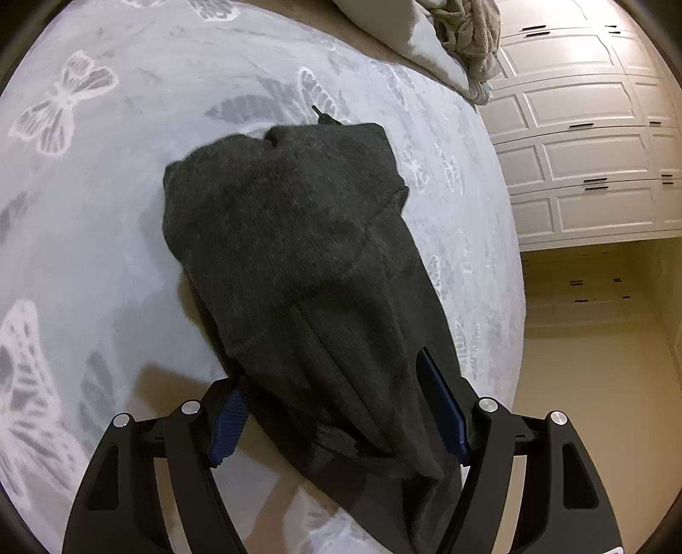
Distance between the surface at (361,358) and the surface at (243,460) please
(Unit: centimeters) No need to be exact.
approx 9 cm
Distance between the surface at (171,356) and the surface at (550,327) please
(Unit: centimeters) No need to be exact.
approx 353 cm
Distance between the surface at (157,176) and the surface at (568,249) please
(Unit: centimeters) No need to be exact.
approx 472 cm
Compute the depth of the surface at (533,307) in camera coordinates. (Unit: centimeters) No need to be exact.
Roughly 290 cm.
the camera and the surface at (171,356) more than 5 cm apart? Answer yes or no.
yes
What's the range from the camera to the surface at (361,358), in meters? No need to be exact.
Roughly 0.09 m.
